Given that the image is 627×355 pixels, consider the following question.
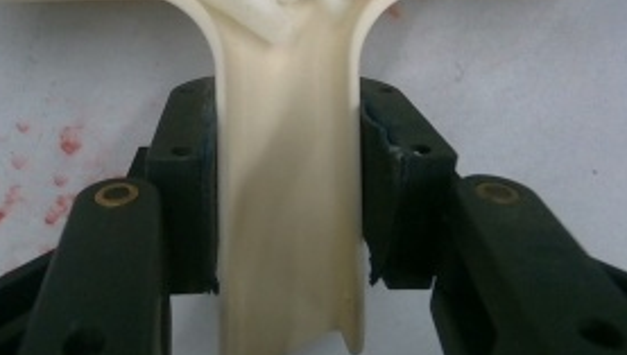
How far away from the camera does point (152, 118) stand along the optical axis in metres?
0.106

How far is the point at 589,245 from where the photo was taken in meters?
0.129

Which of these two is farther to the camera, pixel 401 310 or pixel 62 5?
pixel 401 310

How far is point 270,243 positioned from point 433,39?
2.27 inches

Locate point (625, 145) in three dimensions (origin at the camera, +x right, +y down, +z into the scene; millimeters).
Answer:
(73, -8, 124)

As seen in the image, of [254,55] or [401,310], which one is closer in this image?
[254,55]

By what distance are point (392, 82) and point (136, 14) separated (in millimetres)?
59

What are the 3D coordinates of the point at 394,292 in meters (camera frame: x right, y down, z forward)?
(0.019, 0.028, 0.124)

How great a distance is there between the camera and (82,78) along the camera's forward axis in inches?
4.01

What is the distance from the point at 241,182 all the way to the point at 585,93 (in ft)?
0.270

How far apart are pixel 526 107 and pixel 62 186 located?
10.8cm

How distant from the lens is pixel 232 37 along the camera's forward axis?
9.3cm

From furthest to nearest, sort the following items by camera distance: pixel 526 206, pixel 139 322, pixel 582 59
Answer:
pixel 582 59 > pixel 526 206 > pixel 139 322

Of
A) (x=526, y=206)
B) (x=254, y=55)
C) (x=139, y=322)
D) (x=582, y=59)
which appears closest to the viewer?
(x=139, y=322)

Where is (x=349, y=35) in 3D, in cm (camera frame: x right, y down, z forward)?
(0.6, -2.6, 9.0)

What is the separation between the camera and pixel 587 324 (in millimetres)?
55

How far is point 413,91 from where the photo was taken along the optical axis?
114mm

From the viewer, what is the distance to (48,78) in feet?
0.331

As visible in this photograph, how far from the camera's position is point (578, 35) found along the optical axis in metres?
0.116

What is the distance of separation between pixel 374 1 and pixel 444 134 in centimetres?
4.2

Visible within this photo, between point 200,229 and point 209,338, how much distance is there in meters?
0.054

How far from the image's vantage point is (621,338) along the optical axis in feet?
0.177

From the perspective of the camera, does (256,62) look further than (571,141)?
No
